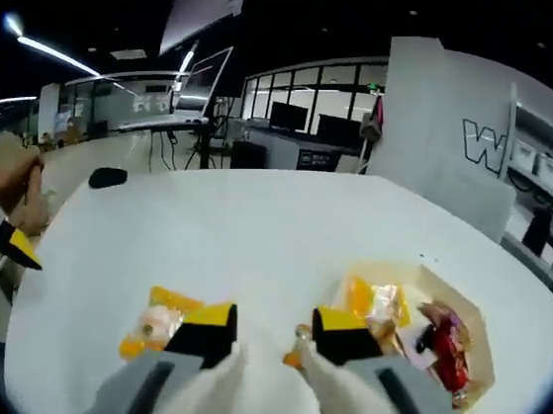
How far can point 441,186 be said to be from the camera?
1.718 meters

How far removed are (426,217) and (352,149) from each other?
80.51 inches

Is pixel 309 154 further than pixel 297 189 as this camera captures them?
Yes

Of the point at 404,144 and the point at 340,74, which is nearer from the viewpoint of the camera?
the point at 404,144

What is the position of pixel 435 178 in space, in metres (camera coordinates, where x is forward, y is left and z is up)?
(1.765, -1.736, 0.326)

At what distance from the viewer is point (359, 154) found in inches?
93.39

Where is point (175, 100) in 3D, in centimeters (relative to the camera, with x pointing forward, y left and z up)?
(529.0, 310.5, 335.1)

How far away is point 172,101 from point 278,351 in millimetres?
6958

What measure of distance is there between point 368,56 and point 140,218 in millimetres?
3663

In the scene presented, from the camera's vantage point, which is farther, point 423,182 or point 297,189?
point 423,182

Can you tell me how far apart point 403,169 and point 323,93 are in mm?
2469

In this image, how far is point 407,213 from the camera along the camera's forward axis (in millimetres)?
510

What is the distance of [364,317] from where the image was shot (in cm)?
15.6

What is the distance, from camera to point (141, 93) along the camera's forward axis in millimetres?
4599

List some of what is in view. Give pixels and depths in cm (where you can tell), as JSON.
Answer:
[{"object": "red packet", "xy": [448, 344]}, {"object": "loose yellow packet", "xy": [150, 325], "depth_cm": 11.2}]

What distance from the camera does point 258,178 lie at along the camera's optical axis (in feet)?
1.746

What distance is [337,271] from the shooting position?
9.49 inches

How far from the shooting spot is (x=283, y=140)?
2162 millimetres
